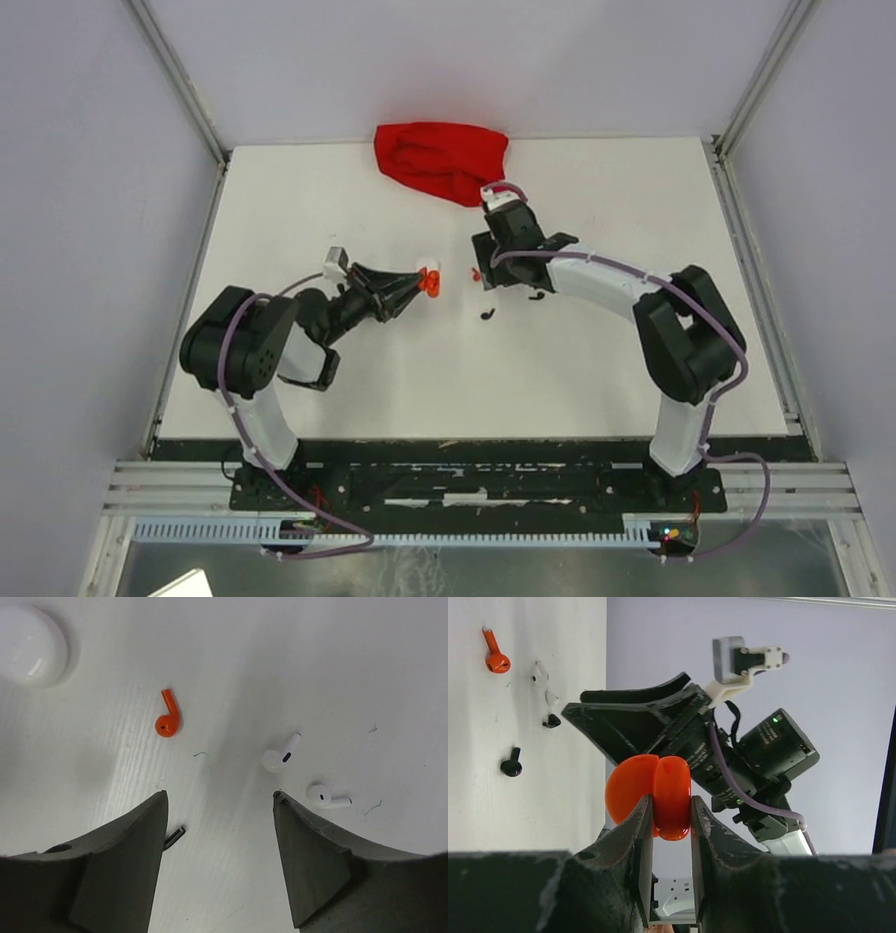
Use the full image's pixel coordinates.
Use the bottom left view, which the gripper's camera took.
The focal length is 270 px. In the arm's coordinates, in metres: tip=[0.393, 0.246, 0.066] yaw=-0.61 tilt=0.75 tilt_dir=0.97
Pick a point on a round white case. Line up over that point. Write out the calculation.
Round white case: pixel (28, 643)
Going straight down, the gripper lands at: (221, 779)
Error right in the picture ~ -0.117 m
Error up in the picture ~ 0.089 m
Picture right, in the arm's axes = (cos(yaw), sin(yaw)) = (cos(-0.61), sin(-0.61)) = (0.820, -0.573)
Picture up, in the arm's axes = (-sin(yaw), cos(yaw)) = (0.573, 0.820)
Move = error right * picture right + error up * picture up = -0.117 * (0.820, -0.573) + 0.089 * (0.573, 0.820) = (-0.045, 0.140) m
New position = tip + move = (0.393, 0.246) + (-0.045, 0.140) = (0.348, 0.386) m
Distance to move = sqrt((-0.045)**2 + 0.140**2) = 0.147 m
Lined up already (within 0.02 m)? 0.147 >= 0.02, so no
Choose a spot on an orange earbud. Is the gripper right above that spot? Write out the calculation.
Orange earbud: pixel (168, 718)
Going straight down, the gripper lands at: (221, 779)
Error right in the picture ~ -0.035 m
Error up in the picture ~ 0.044 m
Picture right, in the arm's axes = (cos(yaw), sin(yaw)) = (cos(-0.61), sin(-0.61)) = (0.820, -0.573)
Picture up, in the arm's axes = (-sin(yaw), cos(yaw)) = (0.573, 0.820)
Move = error right * picture right + error up * picture up = -0.035 * (0.820, -0.573) + 0.044 * (0.573, 0.820) = (-0.003, 0.056) m
New position = tip + move = (0.393, 0.246) + (-0.003, 0.056) = (0.390, 0.302) m
Distance to move = sqrt((-0.003)**2 + 0.056**2) = 0.056 m
Lined up (within 0.02 m)? 0.056 >= 0.02, so no
